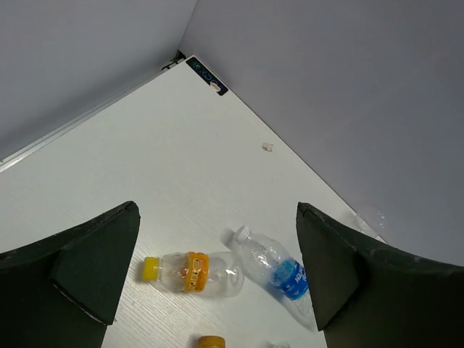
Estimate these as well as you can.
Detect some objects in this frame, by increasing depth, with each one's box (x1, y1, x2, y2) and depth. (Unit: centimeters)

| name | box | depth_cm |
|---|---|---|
| plastic bottle | [142, 252, 244, 297] | 43.2 |
| plastic bottle | [233, 225, 314, 323] | 47.5 |
| black sticker strip | [186, 57, 228, 96] | 63.5 |

